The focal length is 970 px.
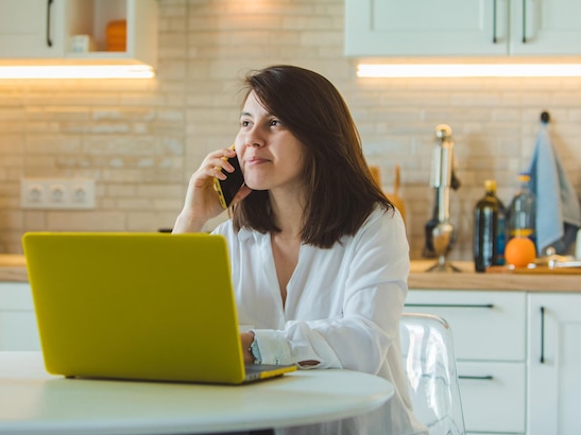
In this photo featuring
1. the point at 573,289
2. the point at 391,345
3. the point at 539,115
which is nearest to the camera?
the point at 391,345

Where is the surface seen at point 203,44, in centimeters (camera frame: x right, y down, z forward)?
(-34, -67, 374)

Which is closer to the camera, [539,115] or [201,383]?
[201,383]

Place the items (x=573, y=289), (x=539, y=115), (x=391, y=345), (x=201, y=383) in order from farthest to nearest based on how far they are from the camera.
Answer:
(x=539, y=115) → (x=573, y=289) → (x=391, y=345) → (x=201, y=383)

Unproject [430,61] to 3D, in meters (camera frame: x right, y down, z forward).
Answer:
(0.50, -0.55, 3.44)

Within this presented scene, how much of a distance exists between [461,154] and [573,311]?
85 cm

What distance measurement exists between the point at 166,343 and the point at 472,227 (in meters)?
2.43

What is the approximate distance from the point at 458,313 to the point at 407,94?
99cm

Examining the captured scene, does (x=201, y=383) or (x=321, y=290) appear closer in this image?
(x=201, y=383)

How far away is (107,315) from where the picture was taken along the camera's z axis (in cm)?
136

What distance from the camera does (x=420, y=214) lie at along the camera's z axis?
364 centimetres

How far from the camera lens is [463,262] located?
358 cm

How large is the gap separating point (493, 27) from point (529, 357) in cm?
111

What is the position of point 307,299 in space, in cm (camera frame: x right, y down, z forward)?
(3, 16, 187)

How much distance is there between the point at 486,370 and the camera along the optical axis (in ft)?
9.90

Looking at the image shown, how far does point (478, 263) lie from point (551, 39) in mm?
804

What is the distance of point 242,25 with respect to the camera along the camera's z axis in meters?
3.73

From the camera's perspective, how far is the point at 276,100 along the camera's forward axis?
75.3 inches

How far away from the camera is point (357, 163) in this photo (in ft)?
6.52

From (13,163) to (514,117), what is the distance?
1.94 m

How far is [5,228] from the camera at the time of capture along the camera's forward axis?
382 cm

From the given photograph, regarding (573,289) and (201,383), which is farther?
(573,289)

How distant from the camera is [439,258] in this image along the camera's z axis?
11.3ft
